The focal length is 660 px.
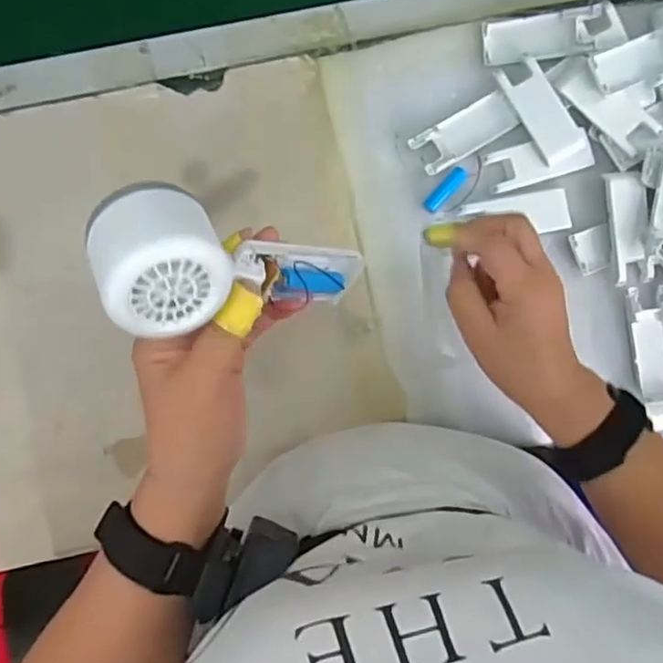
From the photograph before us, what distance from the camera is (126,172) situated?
0.60 meters

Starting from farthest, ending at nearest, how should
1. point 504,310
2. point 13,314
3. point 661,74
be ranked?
point 13,314
point 661,74
point 504,310

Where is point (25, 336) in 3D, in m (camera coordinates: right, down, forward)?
(-0.278, 0.003, 0.613)

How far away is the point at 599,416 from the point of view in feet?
1.33

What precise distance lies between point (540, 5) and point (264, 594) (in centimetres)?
56.5

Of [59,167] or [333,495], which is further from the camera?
[59,167]

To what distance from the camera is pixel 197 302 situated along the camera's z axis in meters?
0.31

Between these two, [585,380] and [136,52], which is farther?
[136,52]

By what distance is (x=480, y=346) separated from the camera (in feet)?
1.34

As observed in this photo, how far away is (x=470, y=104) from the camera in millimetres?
585

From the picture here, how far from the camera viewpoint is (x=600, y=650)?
9.44 inches

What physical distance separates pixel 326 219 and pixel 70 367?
0.27 meters

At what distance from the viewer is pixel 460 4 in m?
0.59

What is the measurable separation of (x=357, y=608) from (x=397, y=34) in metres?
0.51

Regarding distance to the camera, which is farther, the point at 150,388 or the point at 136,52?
the point at 136,52

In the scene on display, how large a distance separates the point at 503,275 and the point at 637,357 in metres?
0.28

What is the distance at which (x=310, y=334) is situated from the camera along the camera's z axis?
60.4cm

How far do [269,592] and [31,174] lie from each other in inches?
18.53

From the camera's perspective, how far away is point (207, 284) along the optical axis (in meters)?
0.31

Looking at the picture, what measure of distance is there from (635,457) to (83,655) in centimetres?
34.0

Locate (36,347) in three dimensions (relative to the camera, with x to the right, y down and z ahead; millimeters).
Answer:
(-269, 13, 615)

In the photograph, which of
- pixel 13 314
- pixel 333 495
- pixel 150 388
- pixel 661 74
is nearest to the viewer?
pixel 150 388

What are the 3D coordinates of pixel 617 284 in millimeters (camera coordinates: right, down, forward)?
(264, -45, 592)
